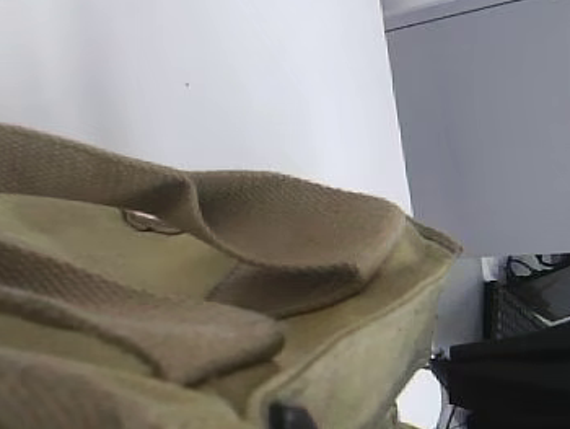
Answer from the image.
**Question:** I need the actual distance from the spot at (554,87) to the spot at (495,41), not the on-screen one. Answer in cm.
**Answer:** roughly 10.2 cm

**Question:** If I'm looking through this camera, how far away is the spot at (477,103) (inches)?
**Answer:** roughly 47.2 in

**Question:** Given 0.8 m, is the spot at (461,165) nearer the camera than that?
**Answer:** no

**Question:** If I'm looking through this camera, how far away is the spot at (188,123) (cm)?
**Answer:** roughly 39.3 cm

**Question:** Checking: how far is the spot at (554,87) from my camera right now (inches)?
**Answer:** roughly 45.1 in

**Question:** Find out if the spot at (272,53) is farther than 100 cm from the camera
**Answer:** no

